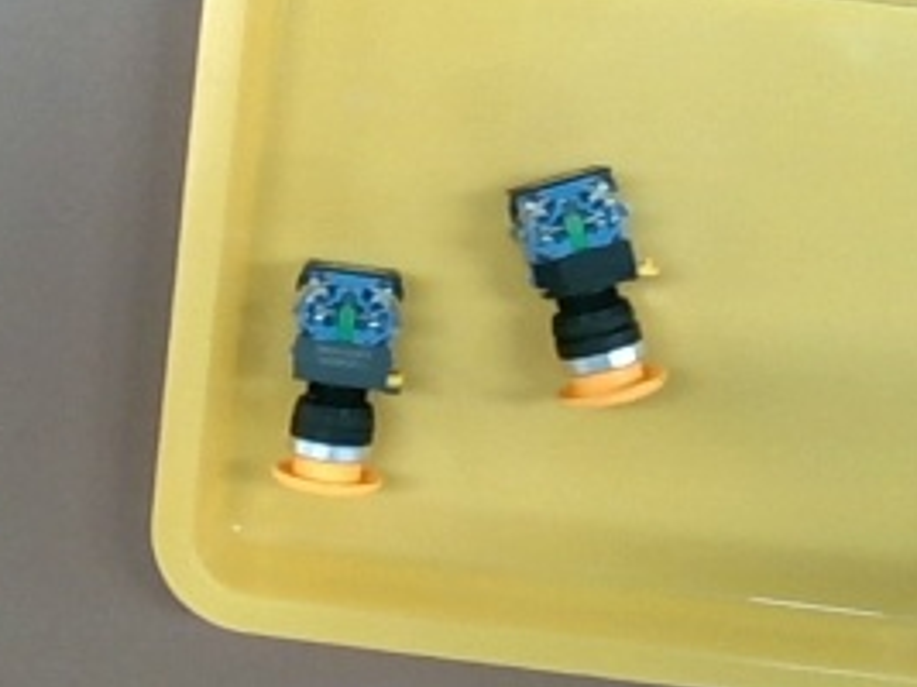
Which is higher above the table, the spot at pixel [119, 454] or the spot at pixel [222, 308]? spot at pixel [222, 308]
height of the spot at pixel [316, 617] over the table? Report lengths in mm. 23
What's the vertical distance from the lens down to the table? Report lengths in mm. 469
